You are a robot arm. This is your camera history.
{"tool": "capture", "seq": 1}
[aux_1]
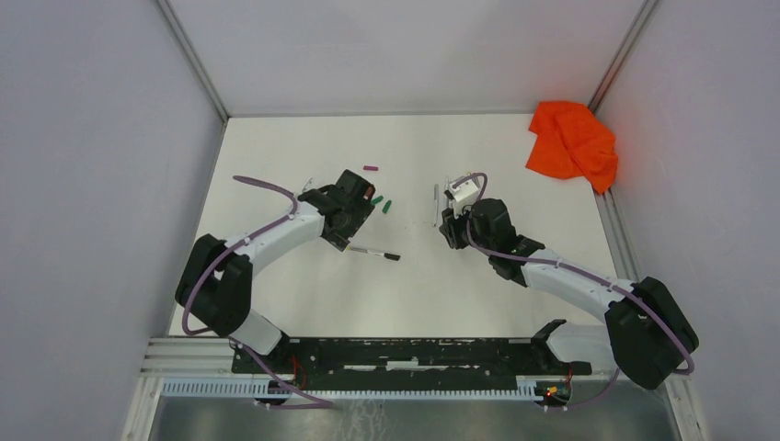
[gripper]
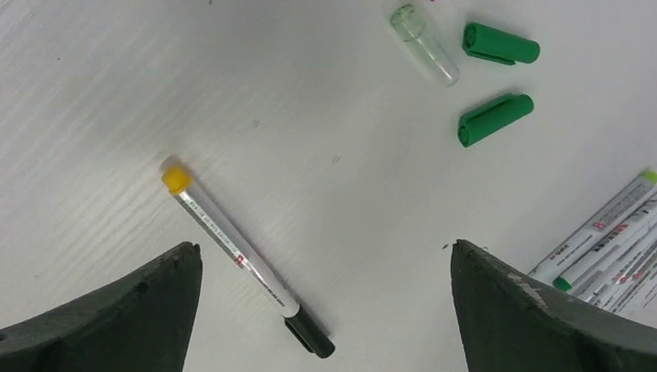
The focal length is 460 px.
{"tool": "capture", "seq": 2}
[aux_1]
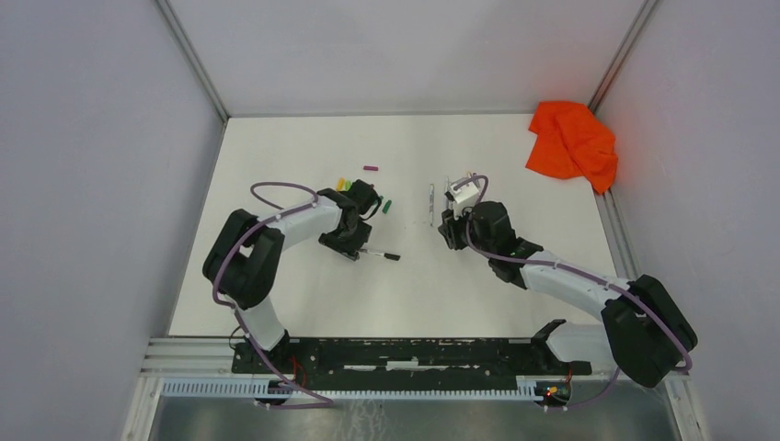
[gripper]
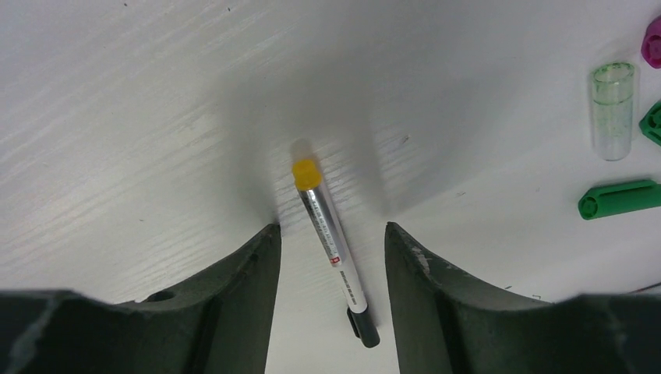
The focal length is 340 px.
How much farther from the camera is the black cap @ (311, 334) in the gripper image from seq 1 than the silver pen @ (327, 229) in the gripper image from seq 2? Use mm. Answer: 101
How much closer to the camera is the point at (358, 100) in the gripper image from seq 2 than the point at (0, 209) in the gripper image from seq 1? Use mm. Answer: 54
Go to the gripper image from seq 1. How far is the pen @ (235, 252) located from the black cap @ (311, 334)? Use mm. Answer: 70
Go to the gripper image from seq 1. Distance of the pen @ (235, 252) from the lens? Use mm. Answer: 210
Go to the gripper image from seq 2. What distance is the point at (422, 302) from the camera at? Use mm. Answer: 79
